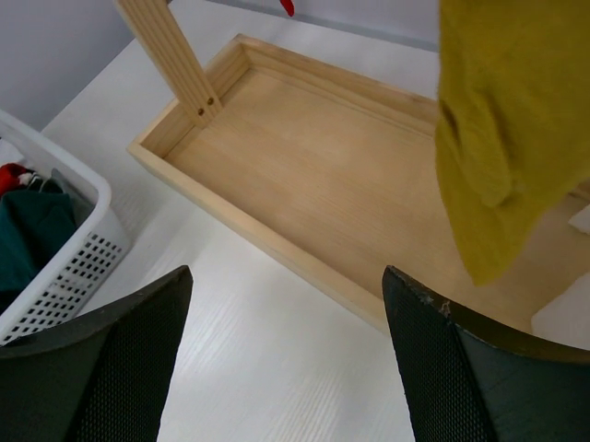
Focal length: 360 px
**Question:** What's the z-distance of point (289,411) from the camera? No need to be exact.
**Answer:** Roughly 0.34 m

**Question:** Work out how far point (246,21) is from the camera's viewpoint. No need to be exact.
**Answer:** Roughly 0.62 m

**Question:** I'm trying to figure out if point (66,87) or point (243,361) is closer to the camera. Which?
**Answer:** Point (243,361)

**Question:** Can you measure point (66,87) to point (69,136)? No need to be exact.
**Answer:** Roughly 0.17 m

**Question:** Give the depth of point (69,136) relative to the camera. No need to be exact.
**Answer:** Roughly 0.59 m

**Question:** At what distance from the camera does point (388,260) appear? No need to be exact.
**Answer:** Roughly 0.37 m

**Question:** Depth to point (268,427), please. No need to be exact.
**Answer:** Roughly 0.33 m

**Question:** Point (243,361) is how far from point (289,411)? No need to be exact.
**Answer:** Roughly 0.07 m

